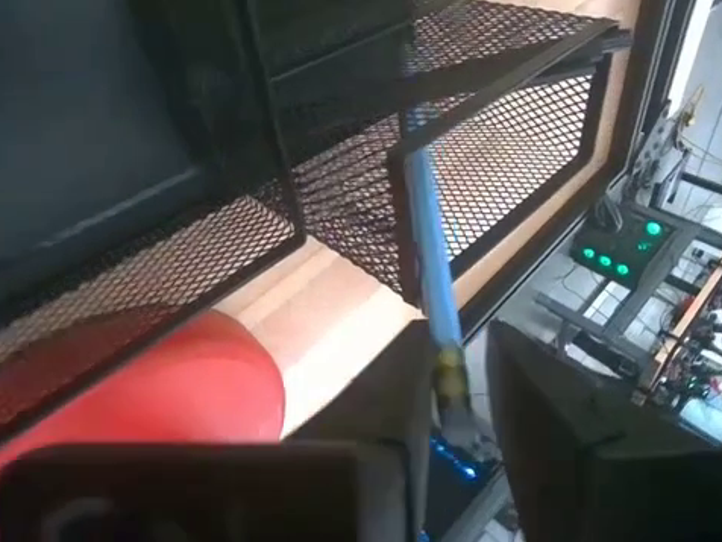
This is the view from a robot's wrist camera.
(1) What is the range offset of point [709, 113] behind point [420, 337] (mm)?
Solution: around 3267 mm
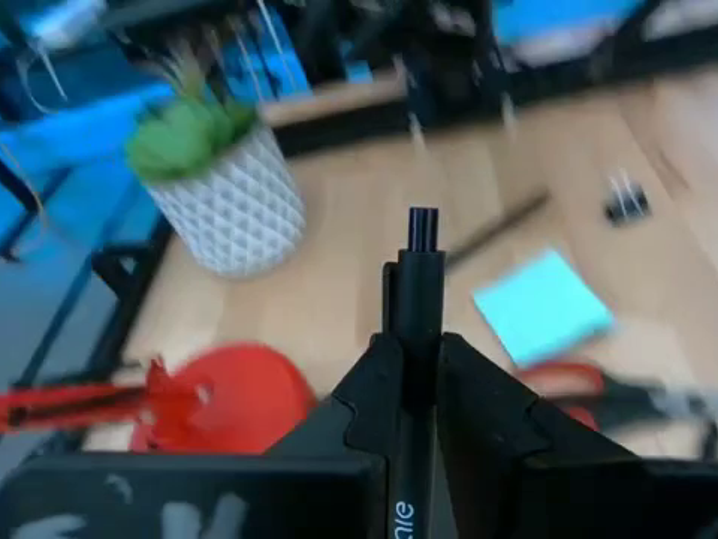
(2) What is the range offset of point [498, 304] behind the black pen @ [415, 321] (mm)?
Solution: around 289 mm
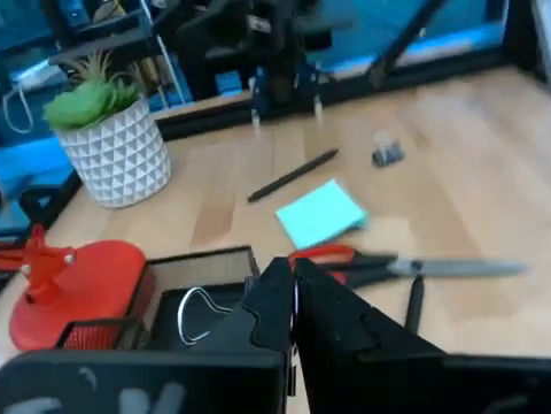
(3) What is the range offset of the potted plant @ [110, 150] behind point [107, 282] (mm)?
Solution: around 112 mm
